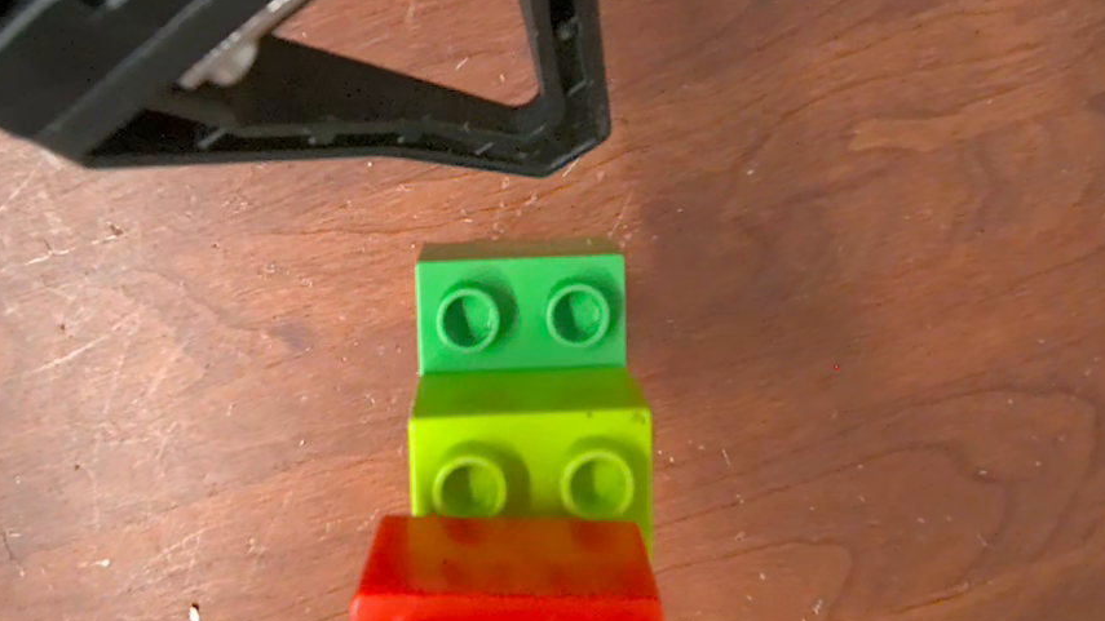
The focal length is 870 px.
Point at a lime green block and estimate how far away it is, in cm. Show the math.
Position in the image: (529, 444)
Opposite edges: (410, 458), (652, 458)
Size in the image = 652 - 410 = 242 px
True size ≈ 2.8 cm
Distance from the camera = focal length · true size / size in the image = 870 · 2.8 / 242 = 10.1 cm
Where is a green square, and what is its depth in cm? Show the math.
Position in the image: (520, 305)
Opposite edges: (418, 310), (625, 303)
Size in the image = √((625 - 418)² + (310 - 303)²) = 207 px
True size ≈ 2.7 cm
Distance from the camera = focal length · true size / size in the image = 870 · 2.7 / 207 = 11.3 cm
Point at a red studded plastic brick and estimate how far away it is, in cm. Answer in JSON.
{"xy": [503, 612], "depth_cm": 8.3}
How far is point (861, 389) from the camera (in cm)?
23.3
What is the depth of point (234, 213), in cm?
22.1
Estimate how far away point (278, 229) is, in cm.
22.2
